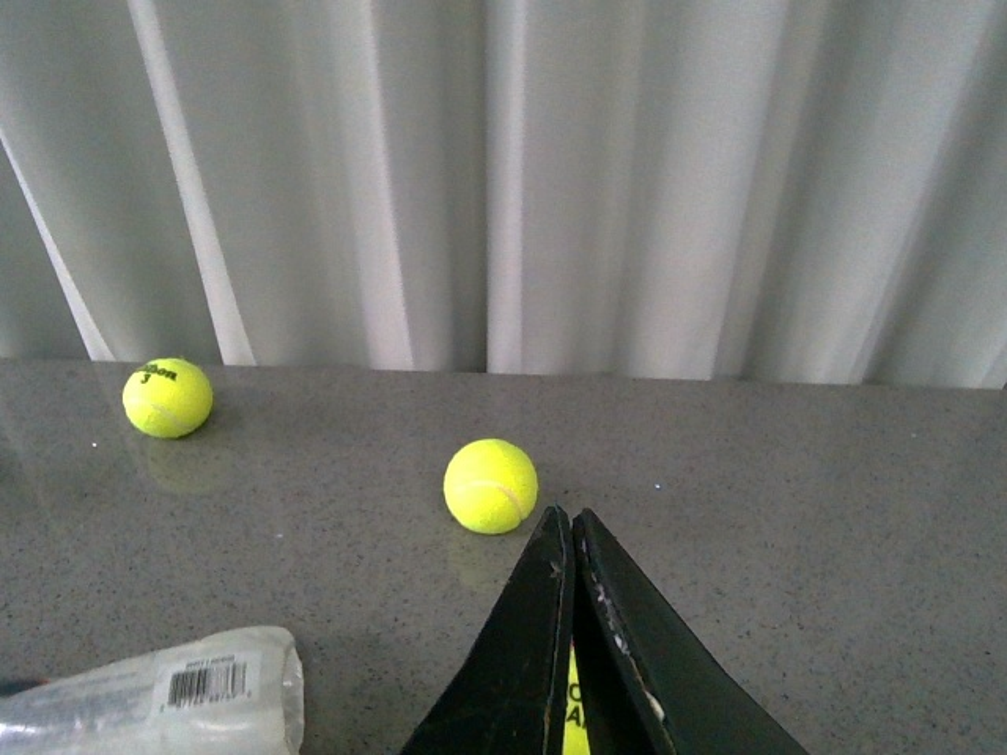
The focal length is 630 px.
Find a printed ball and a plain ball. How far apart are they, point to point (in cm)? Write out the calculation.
Printed ball: pixel (167, 398), depth ≈ 52.5 cm
Plain ball: pixel (490, 486), depth ≈ 42.9 cm
Gap in the image plane ≈ 28.0 cm
Depth gap = 52.5 − 42.9 = 9.6 cm
Distance = √(gap in the image plane² + depth gap²) = √(28.0² + 9.6²) = 29.6 cm
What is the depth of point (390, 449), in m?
0.548
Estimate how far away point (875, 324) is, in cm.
62.2
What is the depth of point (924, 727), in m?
0.344
